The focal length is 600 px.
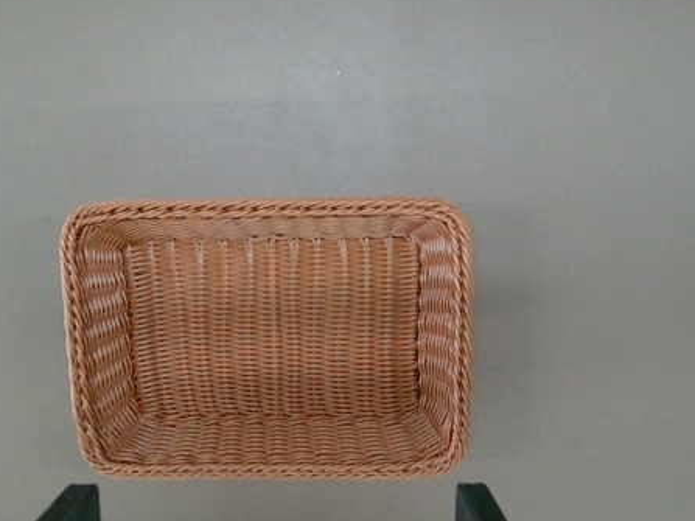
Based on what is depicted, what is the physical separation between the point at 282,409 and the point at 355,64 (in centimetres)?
32.4

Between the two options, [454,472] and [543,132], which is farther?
[454,472]

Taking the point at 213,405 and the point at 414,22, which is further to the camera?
the point at 213,405

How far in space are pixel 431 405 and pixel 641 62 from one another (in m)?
0.355

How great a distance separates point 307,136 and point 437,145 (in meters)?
0.117

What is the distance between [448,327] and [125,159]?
1.057ft

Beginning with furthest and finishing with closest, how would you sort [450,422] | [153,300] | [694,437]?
[694,437] > [153,300] > [450,422]

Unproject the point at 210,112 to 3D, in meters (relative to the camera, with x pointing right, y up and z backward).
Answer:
(-0.122, 0.131, -0.531)

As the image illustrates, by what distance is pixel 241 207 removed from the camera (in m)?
0.494

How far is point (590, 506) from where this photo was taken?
0.594m

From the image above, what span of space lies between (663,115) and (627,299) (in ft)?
0.548

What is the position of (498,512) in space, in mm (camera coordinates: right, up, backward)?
(33, -56, -134)

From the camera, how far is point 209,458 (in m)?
0.525

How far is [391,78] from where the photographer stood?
534 millimetres

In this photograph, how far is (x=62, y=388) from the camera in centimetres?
55.8

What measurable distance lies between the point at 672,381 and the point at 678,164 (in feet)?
0.667

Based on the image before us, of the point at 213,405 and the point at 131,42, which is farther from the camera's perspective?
the point at 213,405

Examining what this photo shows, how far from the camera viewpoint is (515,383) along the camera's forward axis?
575 mm

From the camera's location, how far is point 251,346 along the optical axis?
1.843 feet

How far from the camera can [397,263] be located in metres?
0.556

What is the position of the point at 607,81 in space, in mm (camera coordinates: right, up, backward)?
(228, 157, -541)

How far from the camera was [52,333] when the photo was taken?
0.551m

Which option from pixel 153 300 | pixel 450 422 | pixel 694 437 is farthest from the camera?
pixel 694 437
